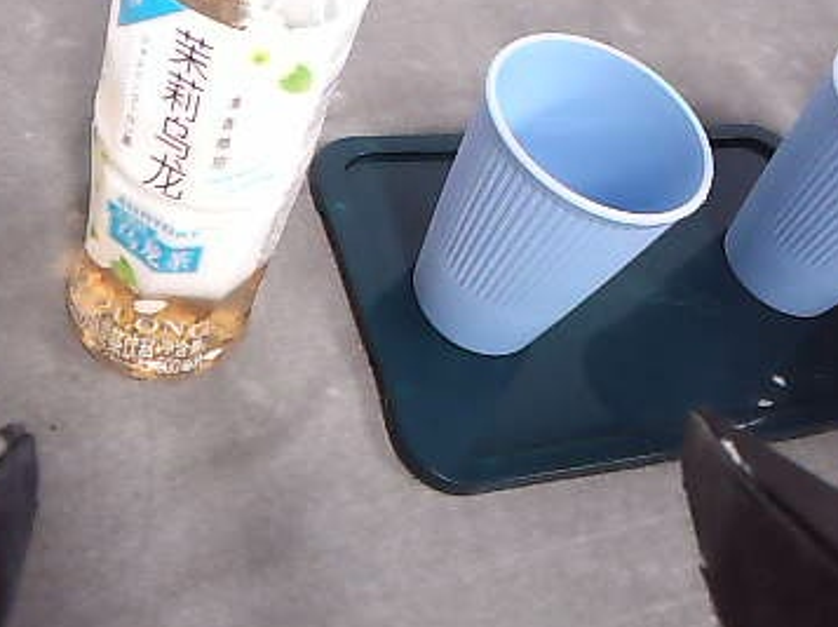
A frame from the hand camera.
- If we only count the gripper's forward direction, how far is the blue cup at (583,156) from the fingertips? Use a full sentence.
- Moving straight along its axis, the tool tip reaches the level of the blue cup at (583,156) after 279mm.
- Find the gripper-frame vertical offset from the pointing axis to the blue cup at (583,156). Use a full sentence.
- The up/down move of the end effector in its own frame that lines it up with the blue cup at (583,156) is 57mm down.
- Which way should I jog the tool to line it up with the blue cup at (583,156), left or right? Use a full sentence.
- Compared with the jaws, the blue cup at (583,156) is off to the right.
